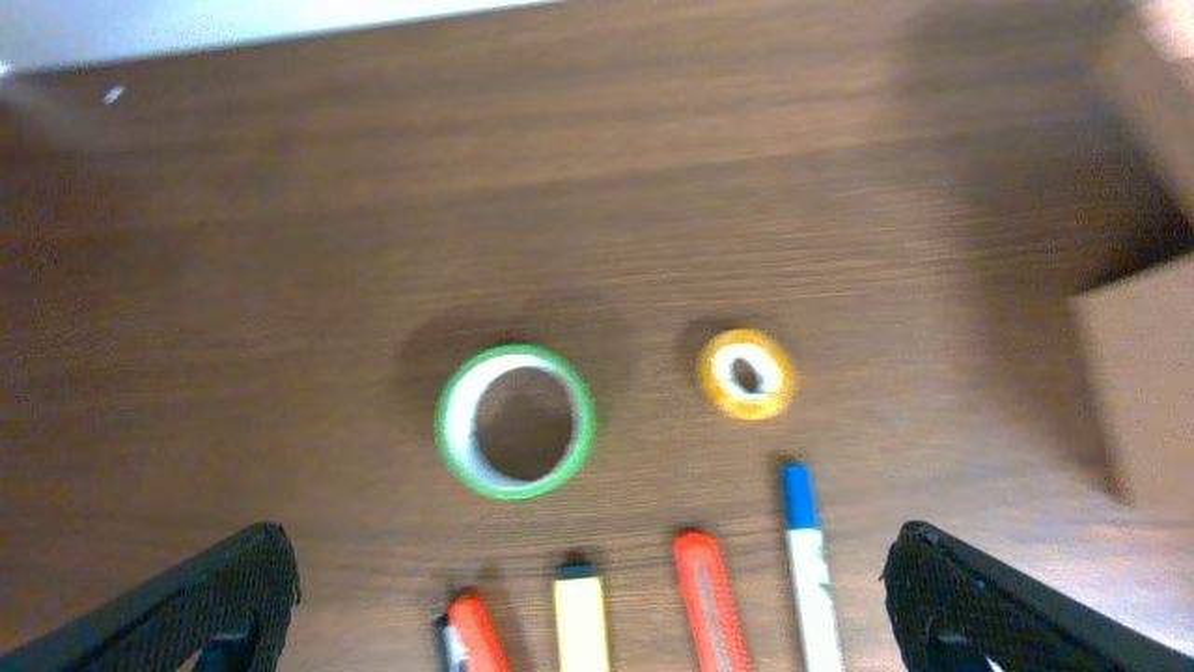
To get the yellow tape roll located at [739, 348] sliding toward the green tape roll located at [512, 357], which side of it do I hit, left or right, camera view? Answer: right
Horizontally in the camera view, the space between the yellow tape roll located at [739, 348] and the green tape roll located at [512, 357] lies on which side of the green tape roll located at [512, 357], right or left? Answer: right
